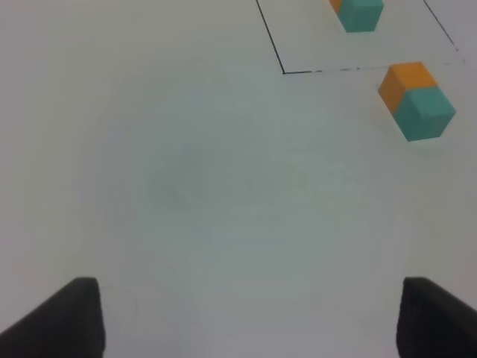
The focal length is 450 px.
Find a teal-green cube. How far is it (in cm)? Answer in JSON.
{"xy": [425, 112], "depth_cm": 46.1}
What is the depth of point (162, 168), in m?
0.432
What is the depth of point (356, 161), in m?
0.462
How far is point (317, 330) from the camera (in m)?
0.352
